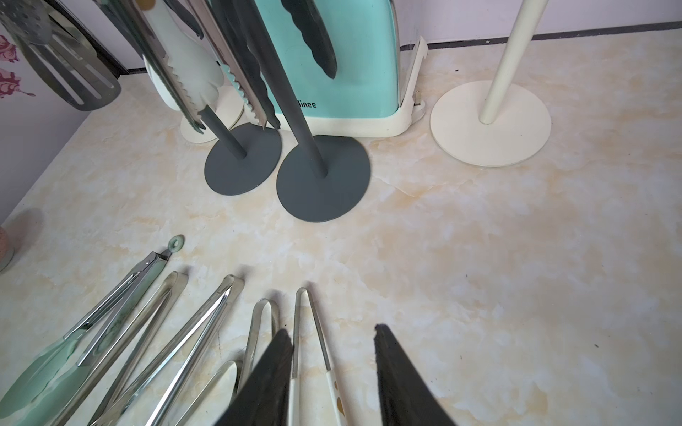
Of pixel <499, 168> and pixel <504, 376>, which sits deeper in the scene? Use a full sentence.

In this photo, of pixel <499, 168> and pixel <504, 376>, the more distant one is pixel <499, 168>.

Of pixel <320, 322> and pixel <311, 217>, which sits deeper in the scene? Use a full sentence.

In this photo, of pixel <320, 322> and pixel <311, 217>, the more distant one is pixel <311, 217>.

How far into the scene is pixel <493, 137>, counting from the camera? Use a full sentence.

The depth of pixel <493, 137> is 304 millimetres.

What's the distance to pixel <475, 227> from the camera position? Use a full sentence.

The camera sees pixel <475, 227> at a depth of 268 millimetres.

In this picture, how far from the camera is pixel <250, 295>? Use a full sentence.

Pixel <250, 295> sits 297 millimetres from the camera.

